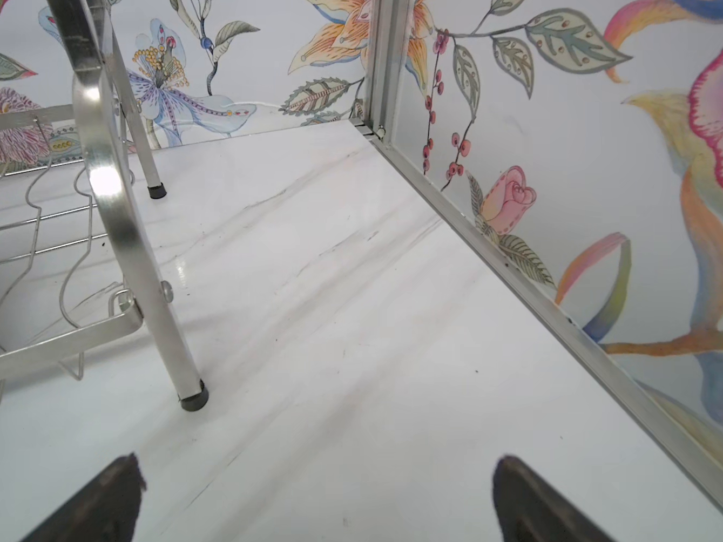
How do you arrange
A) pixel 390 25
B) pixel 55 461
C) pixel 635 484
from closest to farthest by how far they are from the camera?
pixel 55 461 → pixel 635 484 → pixel 390 25

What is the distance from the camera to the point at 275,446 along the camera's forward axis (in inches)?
7.52

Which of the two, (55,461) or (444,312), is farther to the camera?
(444,312)

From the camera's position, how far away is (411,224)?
0.34 m

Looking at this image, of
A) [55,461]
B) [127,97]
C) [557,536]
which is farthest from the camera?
[127,97]

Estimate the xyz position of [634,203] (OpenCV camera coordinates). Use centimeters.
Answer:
(18.4, -4.3, 27.8)

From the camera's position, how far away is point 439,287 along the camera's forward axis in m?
0.29

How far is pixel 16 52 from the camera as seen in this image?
34.1cm

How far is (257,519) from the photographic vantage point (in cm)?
16.8

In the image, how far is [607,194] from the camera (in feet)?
0.96

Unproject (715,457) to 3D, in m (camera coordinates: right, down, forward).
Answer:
(0.222, 0.112, 0.267)

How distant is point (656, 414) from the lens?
0.945 feet

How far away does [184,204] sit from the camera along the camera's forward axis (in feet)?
1.10

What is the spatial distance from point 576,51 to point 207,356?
1.094 ft

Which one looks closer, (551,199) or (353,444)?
(353,444)

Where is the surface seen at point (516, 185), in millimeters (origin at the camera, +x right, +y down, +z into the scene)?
(141, -75, 365)

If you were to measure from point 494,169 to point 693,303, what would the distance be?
185 millimetres

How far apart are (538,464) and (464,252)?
0.522 feet

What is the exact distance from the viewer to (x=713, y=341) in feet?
0.84

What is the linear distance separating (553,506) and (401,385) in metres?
0.15

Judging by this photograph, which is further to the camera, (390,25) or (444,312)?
(390,25)

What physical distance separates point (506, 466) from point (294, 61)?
0.50m

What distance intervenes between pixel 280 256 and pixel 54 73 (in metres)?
0.35
